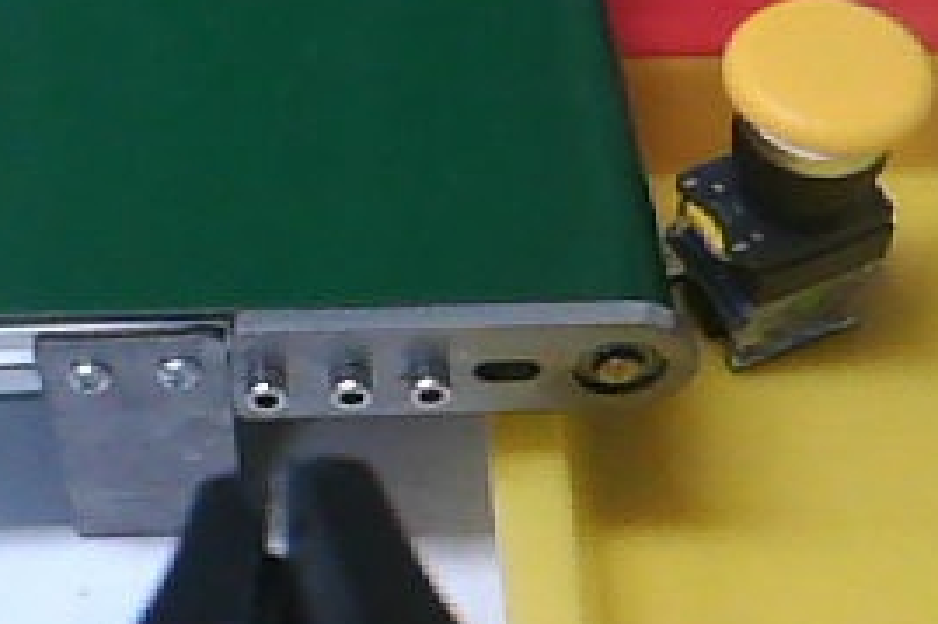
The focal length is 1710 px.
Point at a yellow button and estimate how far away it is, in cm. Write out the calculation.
Pixel: (828, 78)
Edges: (723, 78), (932, 78)
Apparent size = 932 - 723 = 209 px
Actual size ≈ 3.7 cm
Distance = focal length * actual size / apparent size = 1710 * 3.7 / 209 = 30.3 cm
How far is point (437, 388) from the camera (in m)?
0.298
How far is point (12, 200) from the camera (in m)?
0.310
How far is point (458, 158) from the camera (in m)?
0.315
